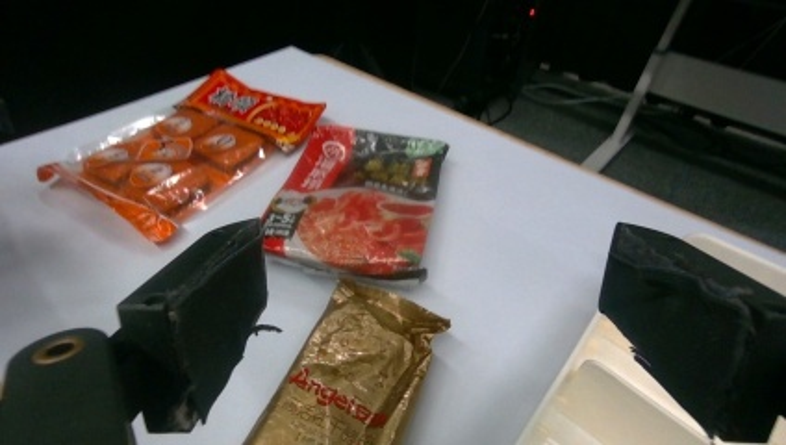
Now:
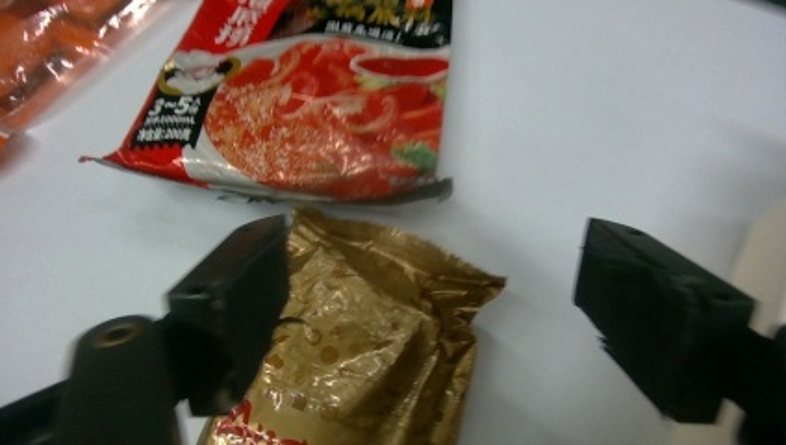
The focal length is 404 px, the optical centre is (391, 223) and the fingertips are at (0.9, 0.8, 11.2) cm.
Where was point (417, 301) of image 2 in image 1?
[402, 333]
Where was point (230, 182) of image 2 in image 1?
[307, 260]
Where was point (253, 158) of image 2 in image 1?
[321, 248]
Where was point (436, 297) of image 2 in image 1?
[413, 332]
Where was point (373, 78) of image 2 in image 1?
[389, 213]
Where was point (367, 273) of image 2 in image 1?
[376, 315]
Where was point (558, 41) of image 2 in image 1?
[502, 202]
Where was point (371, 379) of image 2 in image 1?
[373, 367]
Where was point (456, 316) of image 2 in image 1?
[422, 338]
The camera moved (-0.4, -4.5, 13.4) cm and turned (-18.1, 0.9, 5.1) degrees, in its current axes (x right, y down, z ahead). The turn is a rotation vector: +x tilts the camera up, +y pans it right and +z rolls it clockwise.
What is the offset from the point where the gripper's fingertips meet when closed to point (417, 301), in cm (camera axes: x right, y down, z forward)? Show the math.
Same point in image 1: (402, 333)
Lens distortion: small
Corrected for the turn = (402, 333) rotated by (18.1, -0.9, -5.1) degrees = (399, 202)
Disparity in y = 202 − 301 = -99 px
Pixels from centre = 202 − 223 = -21 px
Depth = (focal length × move down − pixels from centre × move ahead) ÷ disparity = (404 × (-4.5) − (-21) × 13.4) ÷ (-99) = (-1818 − (-281.4)) ÷ (-99) = -1536.6 ÷ (-99) = 15.5 cm
Right of the camera = (x − centre x) × depth ÷ focal length = (417 − 391) × 15.5 ÷ 404 = 1.0 cm
Down from the camera = (y − centre y) × depth ÷ focal length = (301 − 223) × 15.5 ÷ 404 = 3.0 cm
From the fingertips = (right, down, depth) − fingertips = (1.0, 3.0, 15.5) − (0.9, 0.8, 11.2) = (0.1, 2.2, 4.3) cm
Between the fingers? no
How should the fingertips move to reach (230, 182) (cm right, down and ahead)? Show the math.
Same point in image 1: (307, 260)
Lens distortion: small
Corrected for the turn = (307, 260) rotated by (18.1, -0.9, -5.1) degrees = (297, 139)
Disparity in x = 297 − 230 = 67 px
Pixels from centre = 297 − 391 = -94 px
Depth = (focal length × move right − pixels from centre × move ahead) ÷ disparity = (404 × (-0.4) − (-94) × 13.4) ÷ 67 = (-161.6 − (-1259.6)) ÷ 67 = 1098 ÷ 67 = 16.4 cm
Right of the camera = (x − centre x) × depth ÷ focal length = (230 − 391) × 16.4 ÷ 404 = -6.5 cm
Down from the camera = (y − centre y) × depth ÷ focal length = (182 − 223) × 16.4 ÷ 404 = -1.7 cm
From the fingertips = (right, down, depth) − fingertips = (-6.5, -1.7, 16.4) − (0.9, 0.8, 11.2) = (-7.4, -2.5, 5.2) cm
Between the fingers? no
